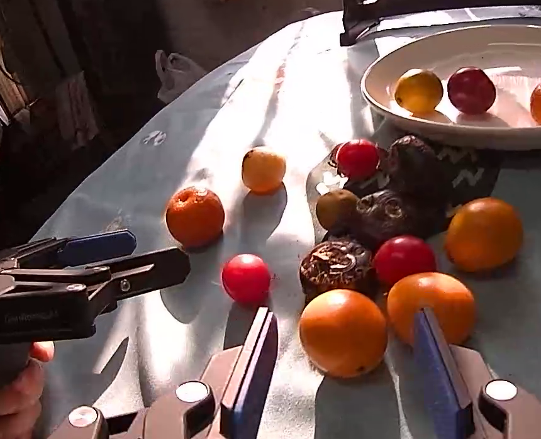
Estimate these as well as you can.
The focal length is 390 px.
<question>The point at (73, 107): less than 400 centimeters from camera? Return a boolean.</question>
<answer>true</answer>
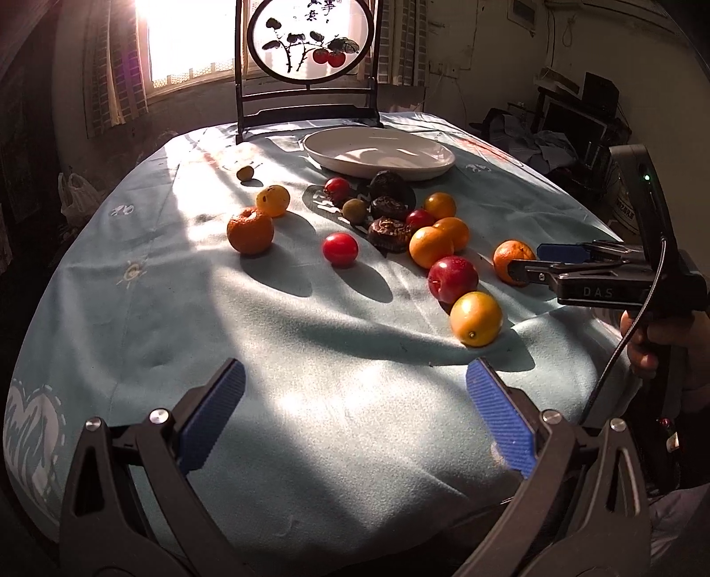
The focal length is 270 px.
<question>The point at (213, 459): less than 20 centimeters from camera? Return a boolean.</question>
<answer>true</answer>
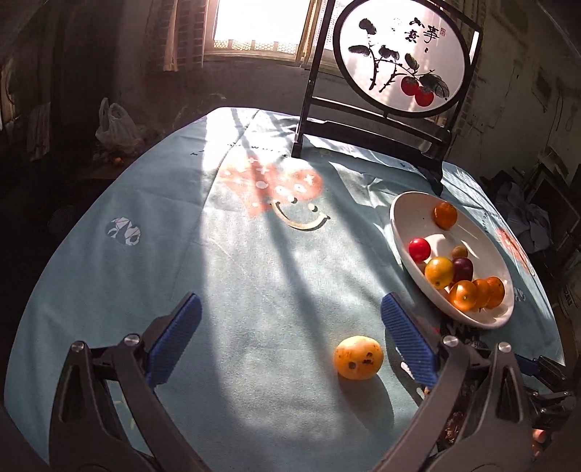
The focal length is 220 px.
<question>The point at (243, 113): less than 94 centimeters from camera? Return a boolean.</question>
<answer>true</answer>
